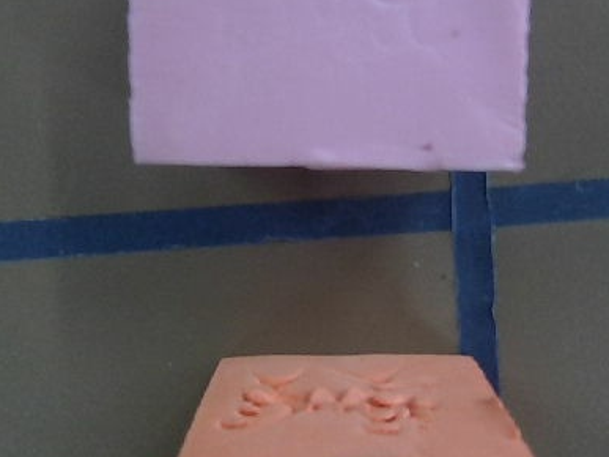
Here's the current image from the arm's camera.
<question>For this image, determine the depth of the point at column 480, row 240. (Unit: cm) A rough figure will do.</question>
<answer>Roughly 18 centimetres from the viewpoint.</answer>
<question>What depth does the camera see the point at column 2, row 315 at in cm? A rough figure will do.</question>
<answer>It's roughly 18 centimetres from the lens.</answer>
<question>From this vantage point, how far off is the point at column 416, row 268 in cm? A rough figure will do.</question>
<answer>Maybe 18 centimetres.</answer>
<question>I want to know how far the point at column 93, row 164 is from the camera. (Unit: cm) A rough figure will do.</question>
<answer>That's 18 centimetres.</answer>
